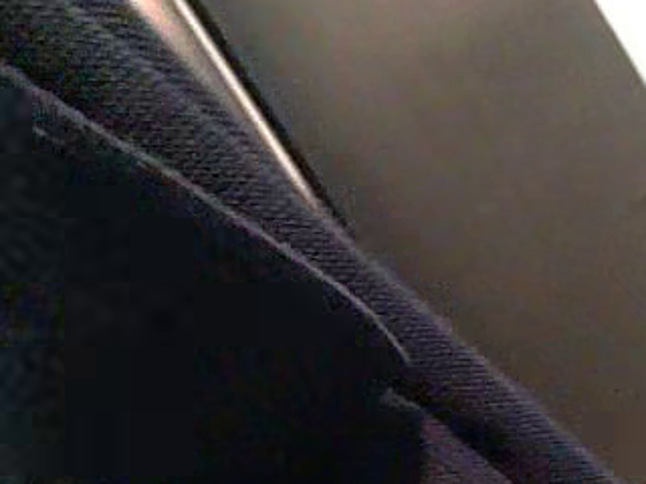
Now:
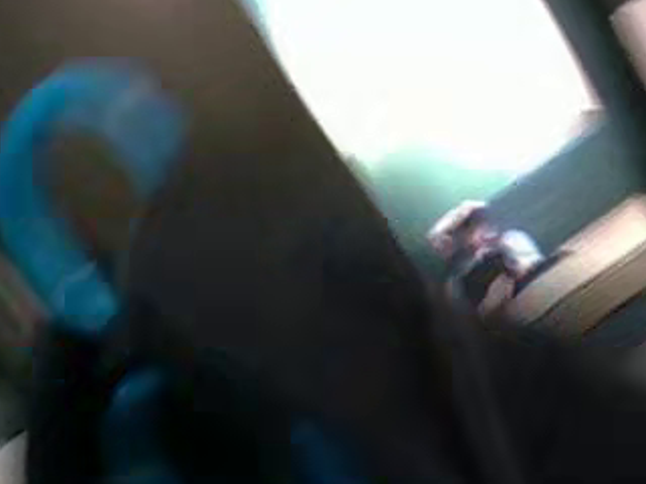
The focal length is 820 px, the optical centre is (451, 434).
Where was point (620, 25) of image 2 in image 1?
out of view
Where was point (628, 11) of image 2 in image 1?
out of view
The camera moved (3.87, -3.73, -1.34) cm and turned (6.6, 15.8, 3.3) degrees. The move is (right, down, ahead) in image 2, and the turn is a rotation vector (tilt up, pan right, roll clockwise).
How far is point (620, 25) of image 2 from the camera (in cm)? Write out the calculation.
Same point in image 1: out of view, so can't triangulate
Depth by eye ≈ 89.0 cm
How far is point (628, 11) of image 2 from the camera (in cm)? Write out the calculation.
Same point in image 1: out of view, so can't triangulate
Depth by eye ≈ 88.9 cm
